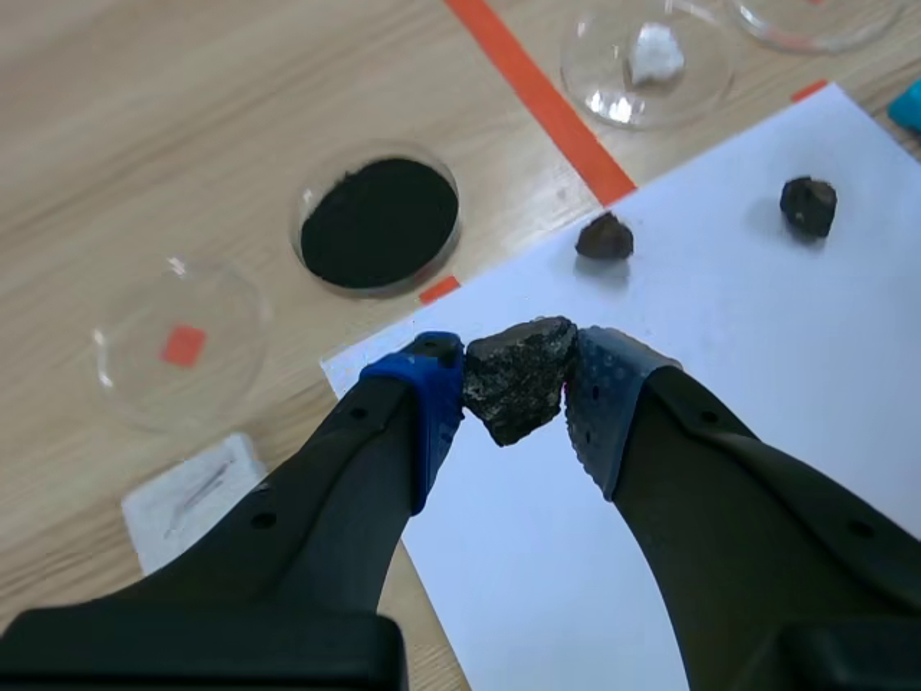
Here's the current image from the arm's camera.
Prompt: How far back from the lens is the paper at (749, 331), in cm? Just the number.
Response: 25.2

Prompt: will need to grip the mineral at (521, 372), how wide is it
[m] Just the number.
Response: 0.023

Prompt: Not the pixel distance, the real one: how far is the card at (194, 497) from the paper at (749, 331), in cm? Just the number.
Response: 25.5

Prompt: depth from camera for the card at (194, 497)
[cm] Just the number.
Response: 24.5

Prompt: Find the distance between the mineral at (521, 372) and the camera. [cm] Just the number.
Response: 13.0

